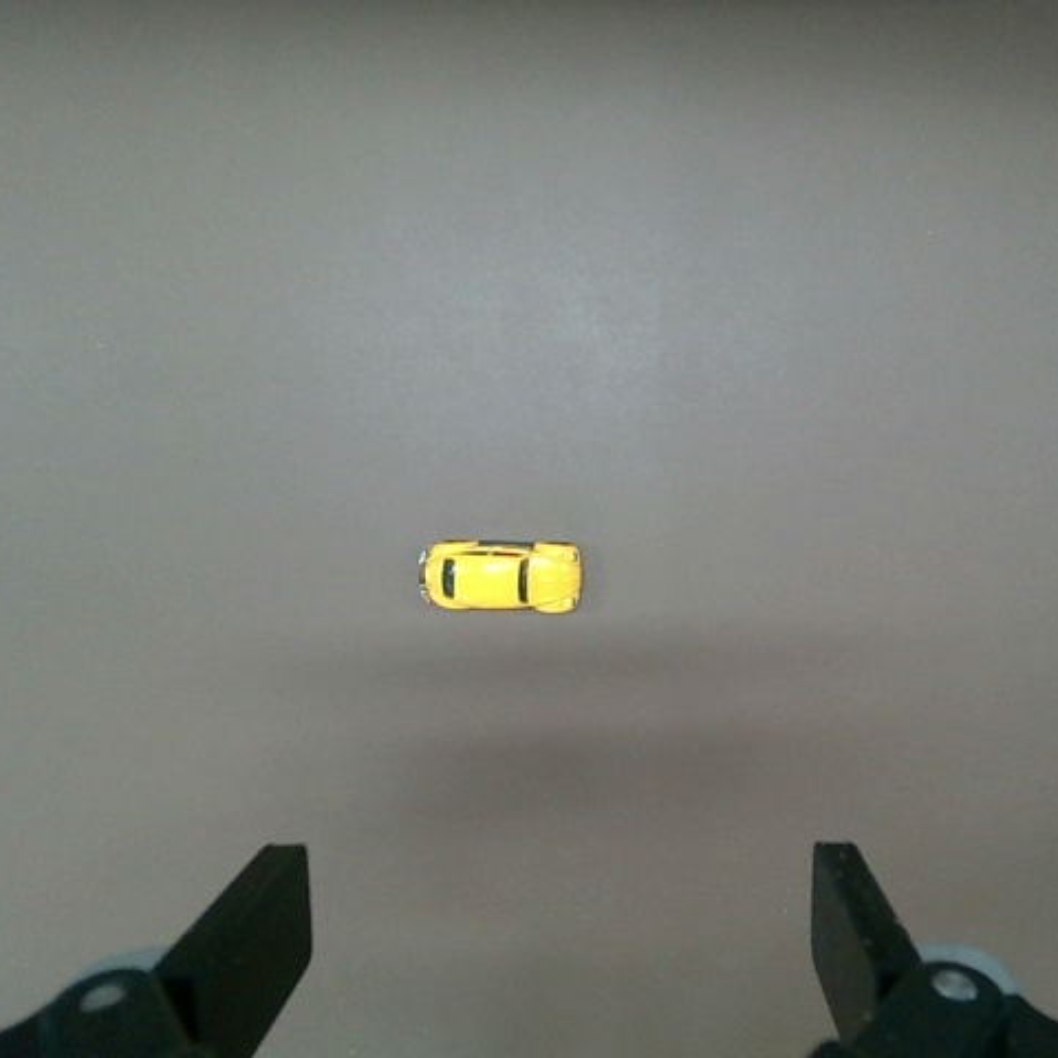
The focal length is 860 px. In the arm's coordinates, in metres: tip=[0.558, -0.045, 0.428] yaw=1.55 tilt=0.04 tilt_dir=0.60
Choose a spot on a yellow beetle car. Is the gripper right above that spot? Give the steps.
Yellow beetle car: pixel (466, 574)
Going straight down, the gripper lands at: (588, 551)
Error right in the picture: about -0.082 m
Error up in the picture: about -0.009 m
Picture right, in the arm's axes = (cos(yaw), sin(yaw)) = (cos(1.55), sin(1.55)) = (0.021, 1.000)
Picture up, in the arm's axes = (-sin(yaw), cos(yaw)) = (-1.000, 0.021)
Move = error right * picture right + error up * picture up = -0.082 * (0.021, 1.000) + (-0.009) * (-1.000, 0.021) = (0.007, -0.082) m
Goal = tip + move = (0.558, -0.045) + (0.007, -0.082) = (0.565, -0.127) m
Distance to move = sqrt(0.007^2 + (-0.082)^2) = 0.082 m
Lined up (within 0.02 m)? 0.082 >= 0.02, so no
